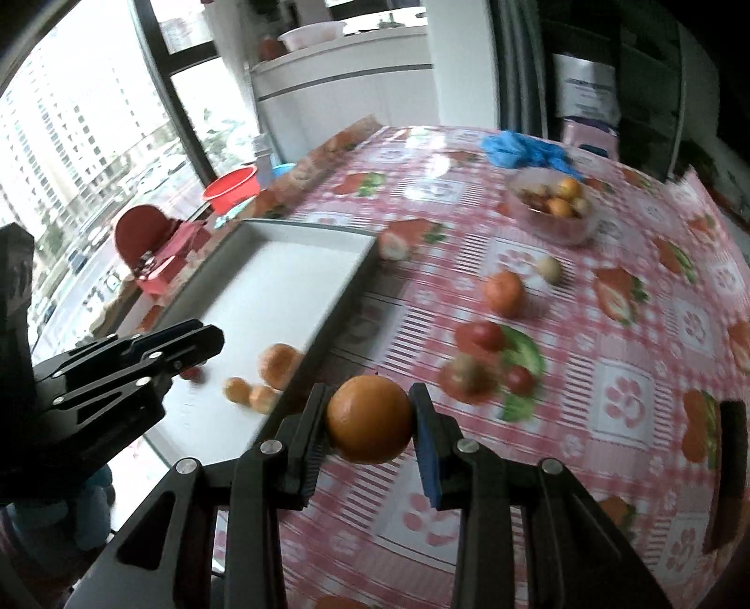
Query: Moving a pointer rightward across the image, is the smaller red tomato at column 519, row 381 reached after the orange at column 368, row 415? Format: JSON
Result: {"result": "yes"}
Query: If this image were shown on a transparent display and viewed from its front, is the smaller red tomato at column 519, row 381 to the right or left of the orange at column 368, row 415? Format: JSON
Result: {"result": "right"}
